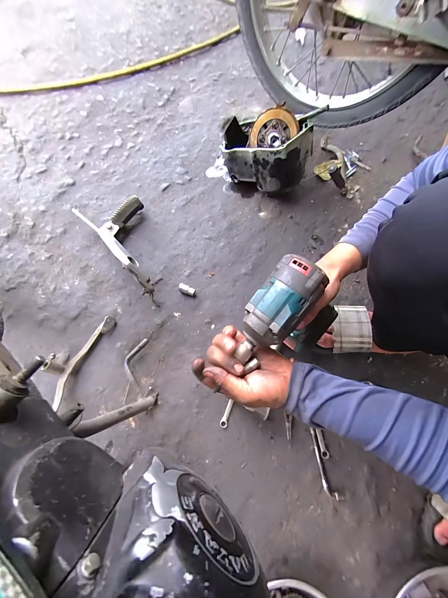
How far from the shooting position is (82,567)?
0.421 feet

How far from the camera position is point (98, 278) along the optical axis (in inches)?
21.96

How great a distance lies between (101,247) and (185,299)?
267mm

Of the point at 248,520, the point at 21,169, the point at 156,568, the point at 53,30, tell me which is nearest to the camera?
the point at 156,568

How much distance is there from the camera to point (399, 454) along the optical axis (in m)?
0.25

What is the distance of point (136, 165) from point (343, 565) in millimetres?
1057

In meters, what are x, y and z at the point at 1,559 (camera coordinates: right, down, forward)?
(-0.100, 0.116, 0.099)

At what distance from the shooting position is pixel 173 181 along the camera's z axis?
64.9 centimetres

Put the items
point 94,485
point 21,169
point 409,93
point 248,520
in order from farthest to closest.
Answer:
point 21,169 → point 409,93 → point 248,520 → point 94,485

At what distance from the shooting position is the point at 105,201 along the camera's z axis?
623 mm

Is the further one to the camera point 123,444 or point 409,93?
point 409,93

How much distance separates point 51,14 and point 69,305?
1.15m

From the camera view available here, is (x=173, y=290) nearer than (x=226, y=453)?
No

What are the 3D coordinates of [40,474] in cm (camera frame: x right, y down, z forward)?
(-13.1, 12.5, 15.8)

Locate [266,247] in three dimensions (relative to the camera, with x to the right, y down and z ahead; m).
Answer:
(0.113, -0.137, 0.594)

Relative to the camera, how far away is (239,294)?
0.56 m

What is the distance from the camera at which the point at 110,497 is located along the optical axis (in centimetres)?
17.8

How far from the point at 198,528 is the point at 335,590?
496mm

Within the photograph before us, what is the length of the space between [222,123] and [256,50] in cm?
18.9

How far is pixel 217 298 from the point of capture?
55.1cm

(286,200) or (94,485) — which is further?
(286,200)

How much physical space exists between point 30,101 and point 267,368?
1088 millimetres

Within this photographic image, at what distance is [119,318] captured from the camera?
20.76 inches
